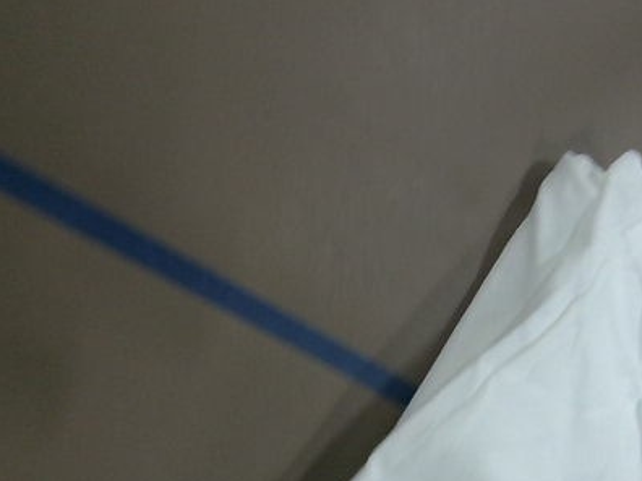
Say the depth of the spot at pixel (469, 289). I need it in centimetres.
29 centimetres or so.
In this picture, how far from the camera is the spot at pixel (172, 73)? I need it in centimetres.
25 centimetres.
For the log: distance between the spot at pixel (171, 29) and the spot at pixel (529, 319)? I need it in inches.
Somewhere around 7 inches.
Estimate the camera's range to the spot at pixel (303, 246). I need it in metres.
About 0.26 metres from the camera.
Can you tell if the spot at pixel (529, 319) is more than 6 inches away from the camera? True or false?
True
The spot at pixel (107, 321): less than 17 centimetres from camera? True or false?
False
